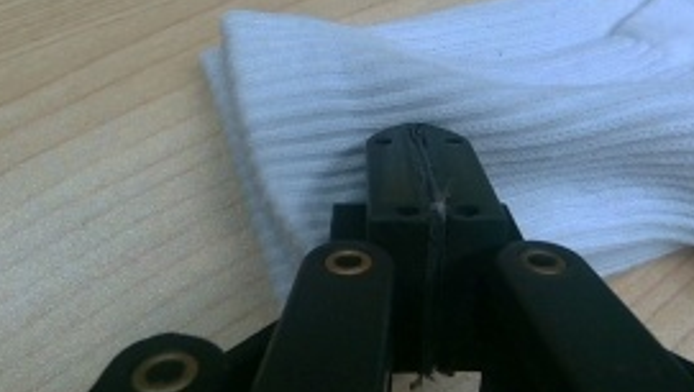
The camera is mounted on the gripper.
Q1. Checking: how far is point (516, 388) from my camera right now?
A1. 0.068 m

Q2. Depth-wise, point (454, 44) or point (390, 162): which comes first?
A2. Point (390, 162)

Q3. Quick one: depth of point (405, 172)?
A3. 0.087 m

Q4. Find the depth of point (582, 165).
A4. 0.104 m

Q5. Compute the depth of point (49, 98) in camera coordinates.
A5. 0.121 m

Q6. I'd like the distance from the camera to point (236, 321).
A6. 0.107 m

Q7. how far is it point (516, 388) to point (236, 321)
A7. 0.057 m

